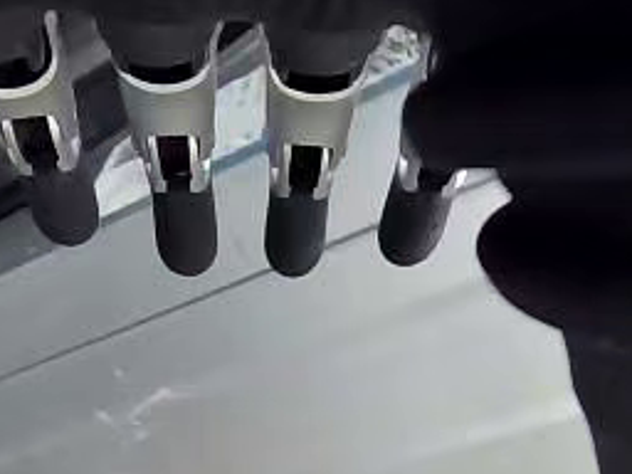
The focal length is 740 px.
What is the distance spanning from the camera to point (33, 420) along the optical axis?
23.9 cm

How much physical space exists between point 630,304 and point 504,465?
0.583 feet

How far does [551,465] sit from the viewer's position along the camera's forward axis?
21.6cm

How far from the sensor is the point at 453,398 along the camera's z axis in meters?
0.210

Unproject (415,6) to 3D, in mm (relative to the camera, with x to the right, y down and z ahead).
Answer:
(8, -19, 67)

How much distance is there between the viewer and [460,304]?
0.647 ft

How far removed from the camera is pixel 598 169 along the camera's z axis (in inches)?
2.22

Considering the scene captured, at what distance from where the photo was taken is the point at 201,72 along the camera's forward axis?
142 millimetres

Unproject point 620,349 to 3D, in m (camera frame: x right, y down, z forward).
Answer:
(0.025, 0.009, 0.060)

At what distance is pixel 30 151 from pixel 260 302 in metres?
0.077

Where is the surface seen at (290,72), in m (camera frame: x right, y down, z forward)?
(-0.004, -0.028, 0.138)

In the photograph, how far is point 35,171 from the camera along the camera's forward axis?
0.511 feet

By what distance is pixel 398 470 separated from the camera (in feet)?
0.740

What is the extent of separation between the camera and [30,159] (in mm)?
152

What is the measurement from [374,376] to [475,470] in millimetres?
46
